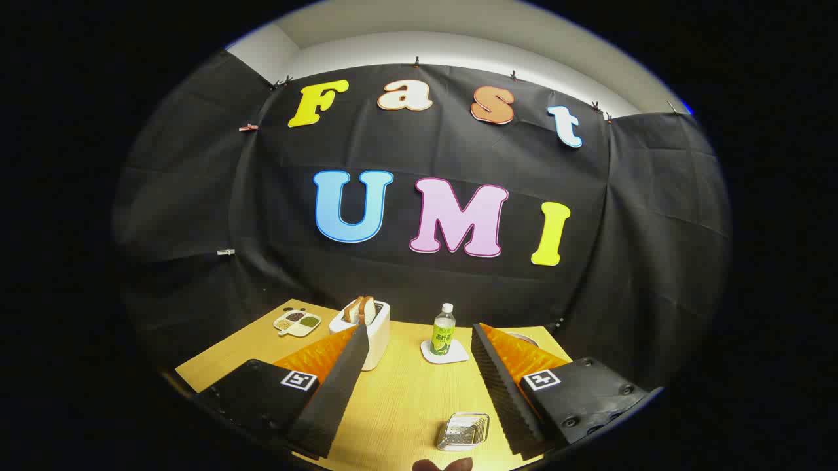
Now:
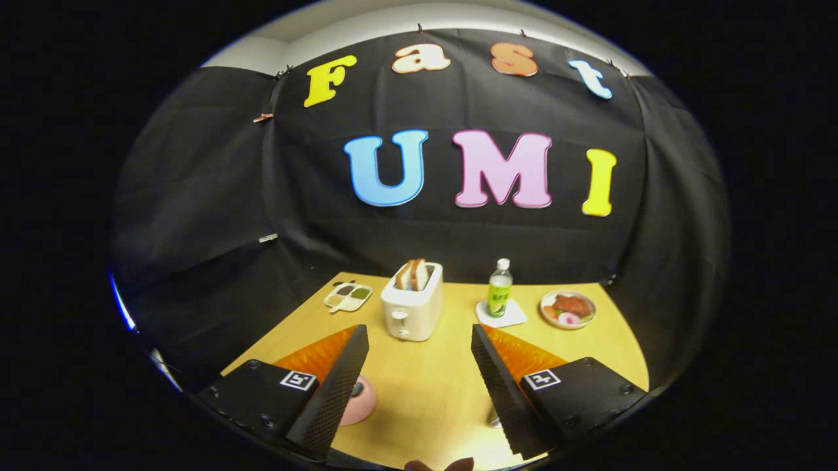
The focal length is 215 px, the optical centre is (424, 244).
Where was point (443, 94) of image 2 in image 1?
[416, 137]
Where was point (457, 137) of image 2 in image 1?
[420, 184]
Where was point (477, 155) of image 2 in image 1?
[436, 203]
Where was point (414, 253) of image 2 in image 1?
[363, 291]
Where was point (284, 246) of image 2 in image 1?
[240, 263]
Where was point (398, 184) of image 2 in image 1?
[357, 222]
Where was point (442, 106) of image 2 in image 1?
[413, 149]
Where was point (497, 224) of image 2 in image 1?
[447, 270]
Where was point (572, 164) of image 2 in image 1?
[526, 216]
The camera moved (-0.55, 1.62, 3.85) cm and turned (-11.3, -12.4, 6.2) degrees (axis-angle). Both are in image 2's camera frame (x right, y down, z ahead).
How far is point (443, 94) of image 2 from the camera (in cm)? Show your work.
In image 1: (416, 137)
Lens distortion: too large to triangulate
Depth by eye ≈ 57.9 cm
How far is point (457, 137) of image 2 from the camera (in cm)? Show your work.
In image 1: (420, 184)
Lens distortion: too large to triangulate
Depth by eye ≈ 64.4 cm
